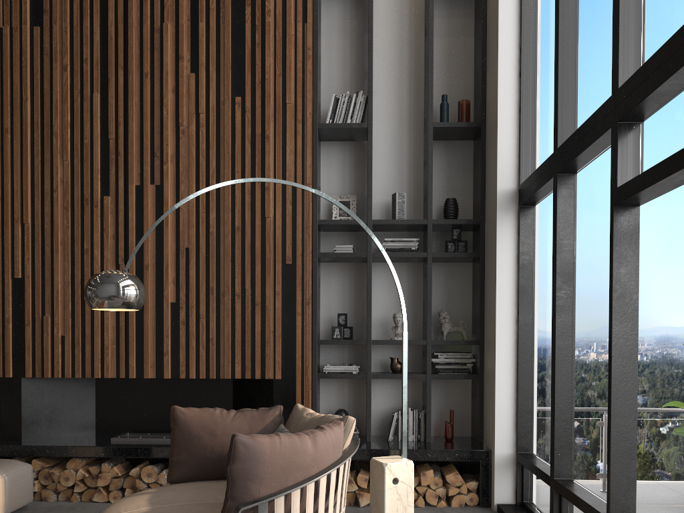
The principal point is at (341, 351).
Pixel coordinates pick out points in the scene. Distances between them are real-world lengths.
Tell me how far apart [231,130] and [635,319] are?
11.5 feet

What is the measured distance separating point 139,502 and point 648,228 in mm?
22864

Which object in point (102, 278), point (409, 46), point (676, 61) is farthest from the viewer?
point (409, 46)

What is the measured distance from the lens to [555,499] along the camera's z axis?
3.65 m

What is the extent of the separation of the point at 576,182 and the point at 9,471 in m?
4.42

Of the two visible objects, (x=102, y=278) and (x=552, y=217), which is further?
(x=552, y=217)

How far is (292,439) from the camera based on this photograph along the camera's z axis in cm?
288

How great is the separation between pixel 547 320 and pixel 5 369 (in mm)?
4393

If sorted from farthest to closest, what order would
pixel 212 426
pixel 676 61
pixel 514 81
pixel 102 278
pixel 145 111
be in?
pixel 145 111, pixel 514 81, pixel 212 426, pixel 102 278, pixel 676 61

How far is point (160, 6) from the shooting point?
4.84 m

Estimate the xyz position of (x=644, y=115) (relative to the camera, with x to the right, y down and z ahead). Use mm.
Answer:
(1387, -1082, 2684)

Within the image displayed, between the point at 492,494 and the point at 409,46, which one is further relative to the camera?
the point at 409,46

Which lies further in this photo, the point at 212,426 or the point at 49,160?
the point at 49,160

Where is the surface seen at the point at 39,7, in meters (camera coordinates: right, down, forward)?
(-2.52, -2.87, 4.88)

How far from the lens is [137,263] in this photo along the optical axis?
4891 millimetres

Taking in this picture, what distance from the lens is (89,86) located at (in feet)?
16.0

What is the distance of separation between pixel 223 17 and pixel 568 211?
128 inches

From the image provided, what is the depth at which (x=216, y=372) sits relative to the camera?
4885 millimetres

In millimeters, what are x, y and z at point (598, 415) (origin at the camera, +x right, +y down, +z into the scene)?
(1416, 351, 3233)

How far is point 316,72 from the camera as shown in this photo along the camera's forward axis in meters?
4.96

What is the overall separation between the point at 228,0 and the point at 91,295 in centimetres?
309

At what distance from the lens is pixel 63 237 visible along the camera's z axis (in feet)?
16.1

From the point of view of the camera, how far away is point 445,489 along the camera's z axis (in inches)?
184
